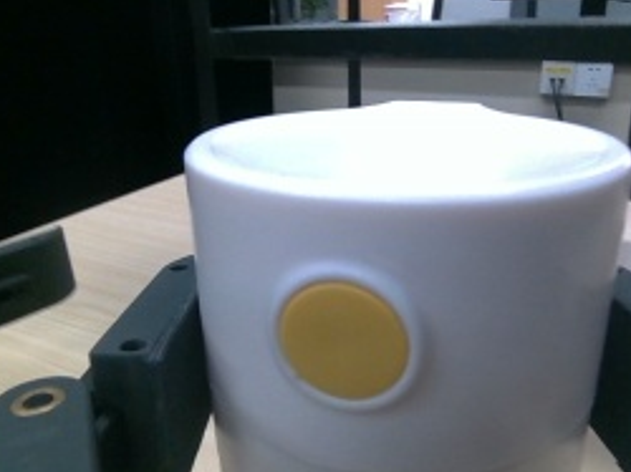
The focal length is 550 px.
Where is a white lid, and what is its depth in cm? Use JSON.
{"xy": [410, 256], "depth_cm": 5.7}
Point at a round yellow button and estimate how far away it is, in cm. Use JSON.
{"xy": [344, 339], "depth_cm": 6.1}
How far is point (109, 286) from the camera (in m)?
0.437
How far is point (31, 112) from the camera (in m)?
1.325
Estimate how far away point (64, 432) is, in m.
0.060
